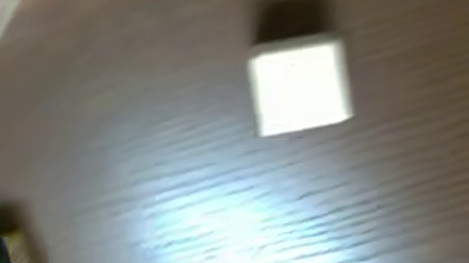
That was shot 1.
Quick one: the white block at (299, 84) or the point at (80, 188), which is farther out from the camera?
point at (80, 188)
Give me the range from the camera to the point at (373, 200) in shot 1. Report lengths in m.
0.220
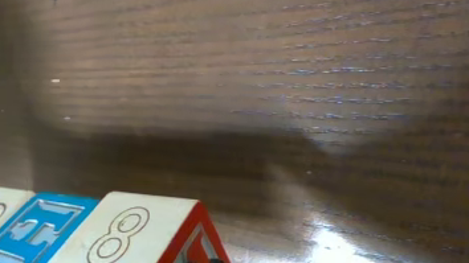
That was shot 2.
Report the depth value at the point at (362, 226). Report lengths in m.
0.114
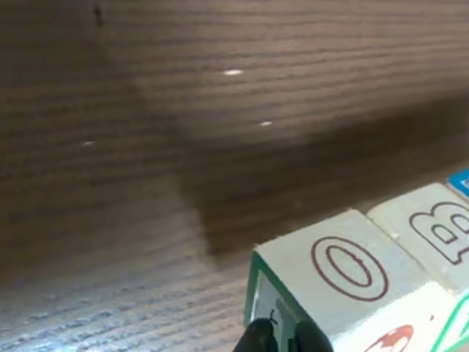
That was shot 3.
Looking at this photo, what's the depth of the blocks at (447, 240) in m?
0.109
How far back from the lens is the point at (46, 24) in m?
0.119
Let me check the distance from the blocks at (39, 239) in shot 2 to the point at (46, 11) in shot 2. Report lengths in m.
0.112
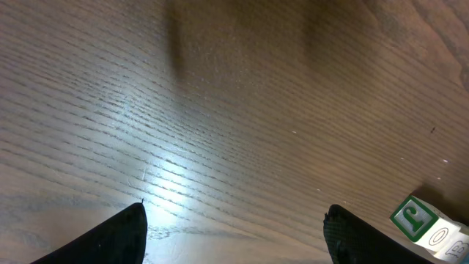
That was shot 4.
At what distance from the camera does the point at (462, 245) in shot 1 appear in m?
0.225
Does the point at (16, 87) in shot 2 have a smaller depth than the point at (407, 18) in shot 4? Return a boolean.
false
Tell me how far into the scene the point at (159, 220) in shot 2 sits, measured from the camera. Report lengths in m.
0.101
